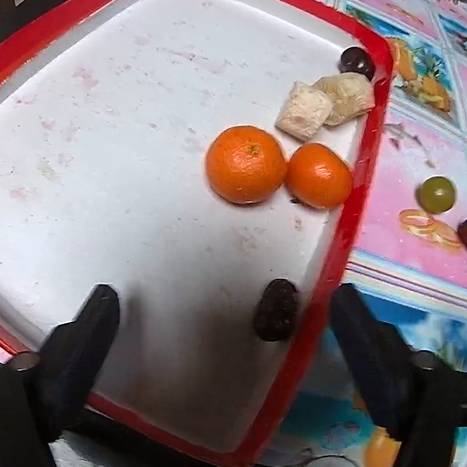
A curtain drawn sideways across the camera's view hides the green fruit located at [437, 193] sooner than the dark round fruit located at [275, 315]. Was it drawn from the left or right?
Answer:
right
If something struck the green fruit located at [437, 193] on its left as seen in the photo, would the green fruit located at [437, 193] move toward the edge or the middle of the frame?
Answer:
the edge
